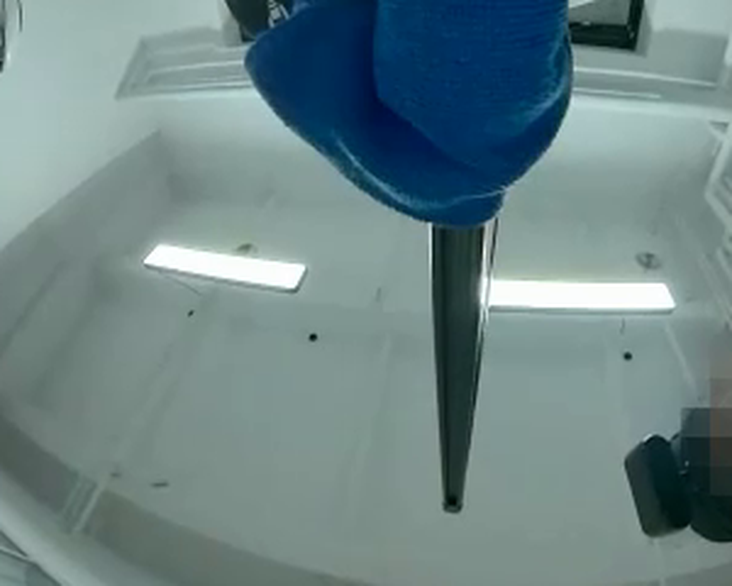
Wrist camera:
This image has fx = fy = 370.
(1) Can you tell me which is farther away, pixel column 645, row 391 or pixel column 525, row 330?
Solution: pixel column 525, row 330
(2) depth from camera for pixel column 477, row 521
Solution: about 1.57 m
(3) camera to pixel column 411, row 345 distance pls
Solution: about 2.25 m
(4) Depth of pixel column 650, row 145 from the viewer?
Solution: about 1.95 m
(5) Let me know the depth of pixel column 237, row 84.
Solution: about 2.29 m
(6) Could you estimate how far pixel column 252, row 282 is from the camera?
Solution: about 2.00 m
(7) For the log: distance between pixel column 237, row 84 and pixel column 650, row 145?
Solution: about 2.99 m
